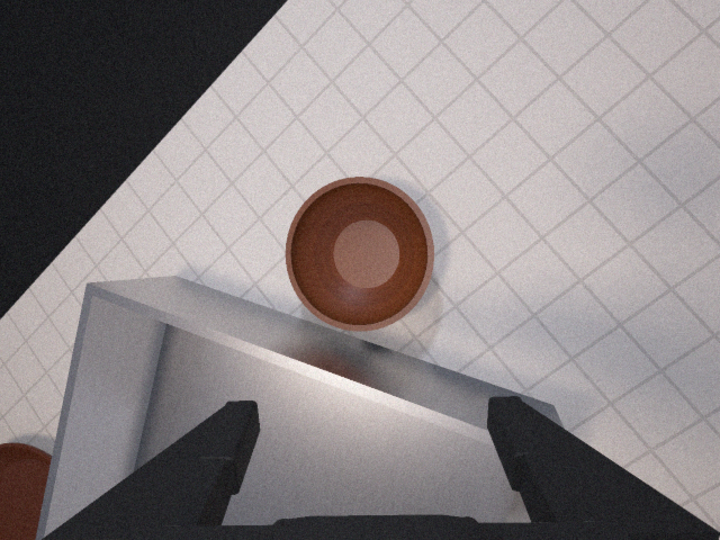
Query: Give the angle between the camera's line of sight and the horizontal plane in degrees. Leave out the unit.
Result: 75
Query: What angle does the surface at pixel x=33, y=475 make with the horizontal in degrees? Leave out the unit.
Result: 0
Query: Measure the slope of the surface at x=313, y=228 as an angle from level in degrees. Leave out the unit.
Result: 47
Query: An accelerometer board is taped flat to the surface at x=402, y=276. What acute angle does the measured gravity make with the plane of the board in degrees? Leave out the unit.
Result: 53
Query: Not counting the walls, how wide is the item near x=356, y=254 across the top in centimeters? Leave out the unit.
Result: 8.9
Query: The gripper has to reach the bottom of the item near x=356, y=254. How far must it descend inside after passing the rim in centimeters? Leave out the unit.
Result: 2.4
